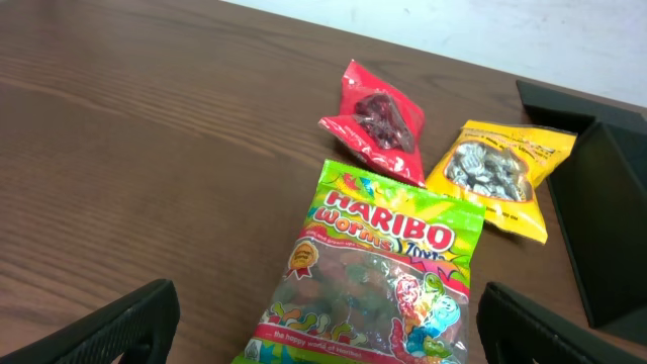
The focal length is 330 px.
After swapping the positions of the yellow packet at pixel (x=501, y=158) and the Haribo packet at pixel (x=367, y=306) in an editor, which side of the Haribo packet at pixel (x=367, y=306) is the yellow packet at pixel (x=501, y=158) on, right or left?
left
Which of the Haribo packet at pixel (x=367, y=306) or the yellow packet at pixel (x=501, y=158) would come nearer the other if slid rightward in the camera's view?
the Haribo packet
Should the photographer's focus distance for the Haribo packet at pixel (x=367, y=306) be set nearer or farther compared with that for the yellow packet at pixel (x=501, y=158)?
nearer
